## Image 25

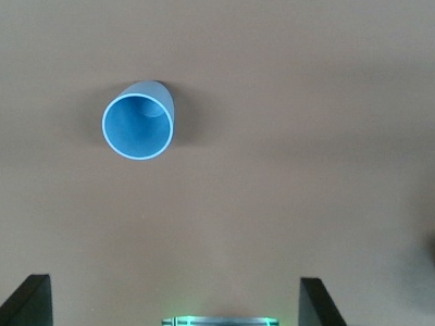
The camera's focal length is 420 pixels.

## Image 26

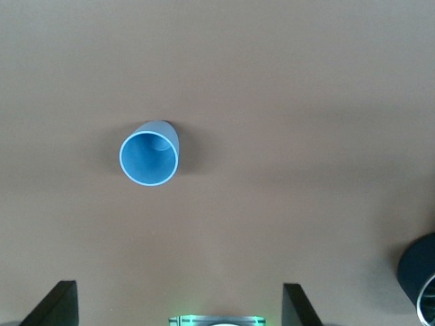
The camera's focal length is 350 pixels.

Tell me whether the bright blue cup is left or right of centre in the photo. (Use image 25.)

left

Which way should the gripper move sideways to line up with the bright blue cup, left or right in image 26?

left

